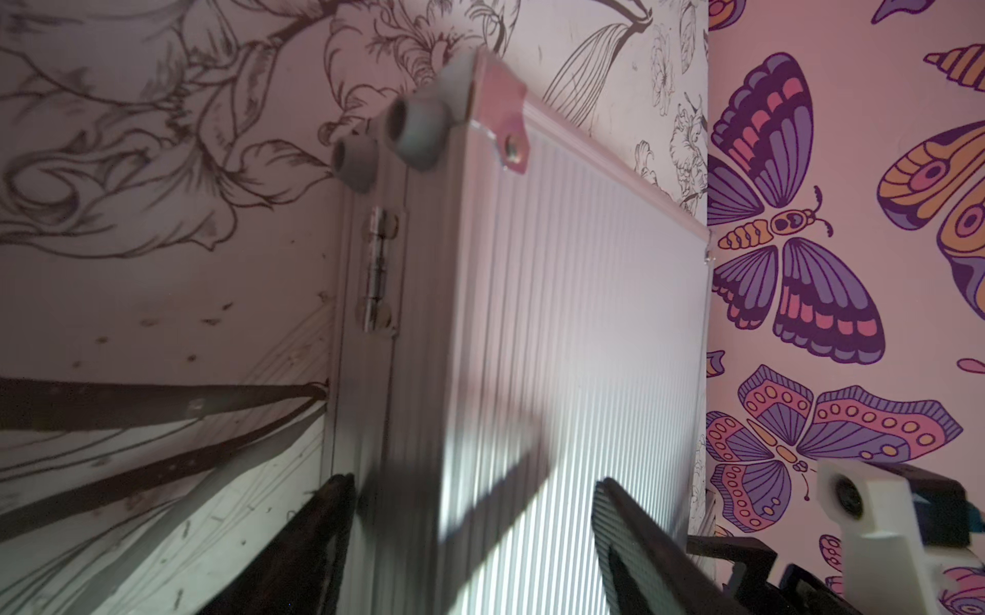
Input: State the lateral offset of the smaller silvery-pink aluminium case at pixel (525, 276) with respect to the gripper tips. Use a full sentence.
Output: The left-right offset of the smaller silvery-pink aluminium case with respect to the end effector is 1.2 centimeters right.
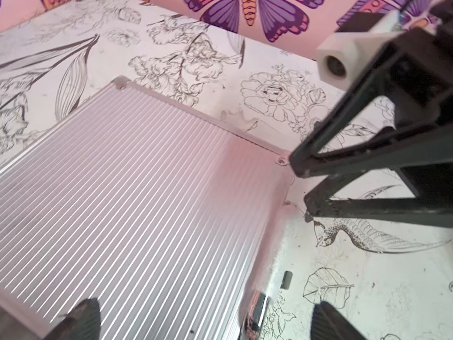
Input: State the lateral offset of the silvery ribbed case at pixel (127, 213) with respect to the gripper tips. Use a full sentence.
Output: The left-right offset of the silvery ribbed case with respect to the end effector is 5.7 centimeters left.
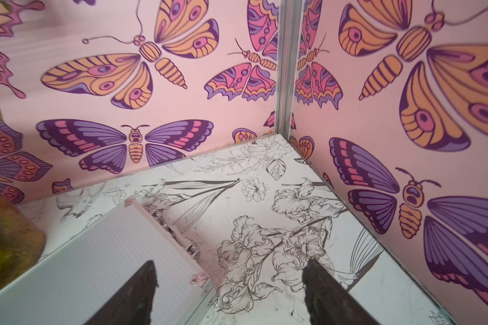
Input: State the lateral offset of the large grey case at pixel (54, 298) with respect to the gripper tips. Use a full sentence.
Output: The left-right offset of the large grey case with respect to the end effector is 21.1 centimeters left.
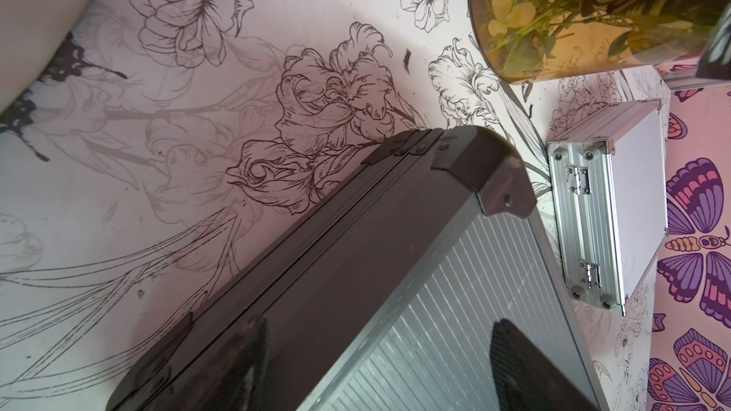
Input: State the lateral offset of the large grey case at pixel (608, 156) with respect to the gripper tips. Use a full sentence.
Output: The left-right offset of the large grey case at pixel (608, 156) with respect to the end effector is 24.6 centimeters right.
